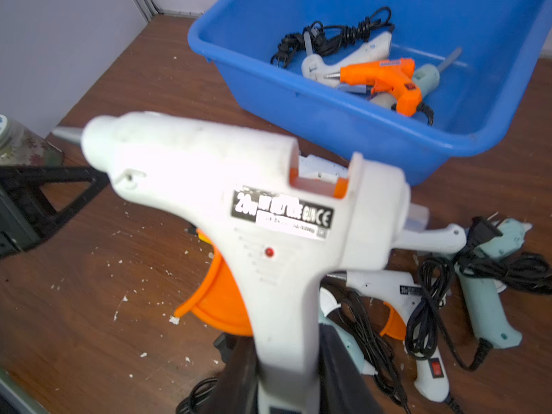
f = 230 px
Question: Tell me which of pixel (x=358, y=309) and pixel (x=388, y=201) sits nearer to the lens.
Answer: Pixel (x=388, y=201)

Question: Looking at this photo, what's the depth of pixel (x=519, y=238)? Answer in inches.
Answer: 10.0 in

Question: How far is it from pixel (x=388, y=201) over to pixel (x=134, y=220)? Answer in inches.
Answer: 16.2 in

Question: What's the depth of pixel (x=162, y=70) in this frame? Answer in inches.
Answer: 22.4 in

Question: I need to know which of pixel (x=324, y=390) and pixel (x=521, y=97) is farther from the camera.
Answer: Pixel (x=521, y=97)

